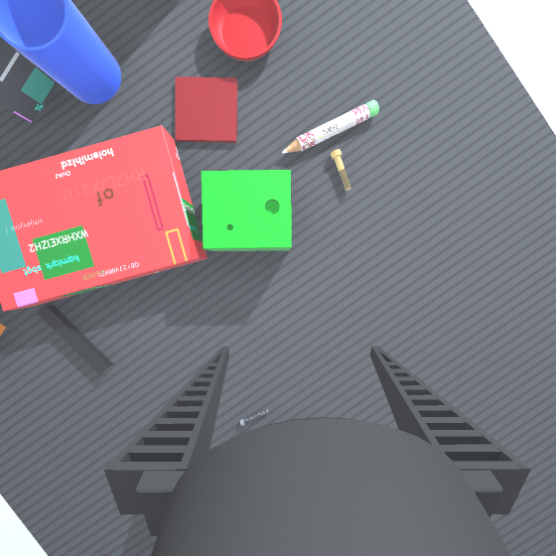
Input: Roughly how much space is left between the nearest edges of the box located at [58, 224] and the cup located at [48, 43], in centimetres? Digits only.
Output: 4.9
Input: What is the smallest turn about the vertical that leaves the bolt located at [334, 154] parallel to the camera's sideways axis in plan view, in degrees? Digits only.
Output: 70
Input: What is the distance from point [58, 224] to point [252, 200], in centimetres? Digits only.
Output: 16.4
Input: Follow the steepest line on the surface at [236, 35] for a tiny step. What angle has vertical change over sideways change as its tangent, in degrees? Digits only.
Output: 0
